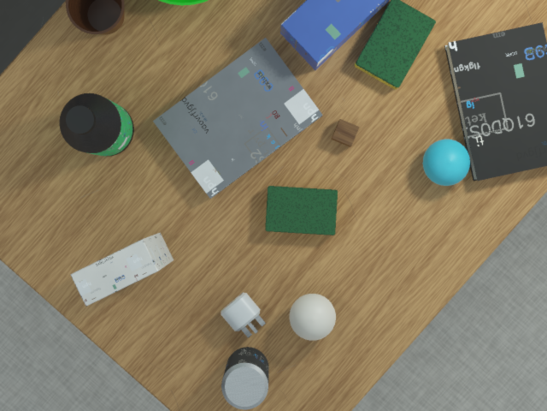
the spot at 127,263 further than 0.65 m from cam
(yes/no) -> Yes.
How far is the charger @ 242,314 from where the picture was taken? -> ~1.34 m.
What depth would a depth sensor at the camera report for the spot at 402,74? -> ~1.34 m.
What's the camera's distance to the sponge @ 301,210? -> ~1.35 m.
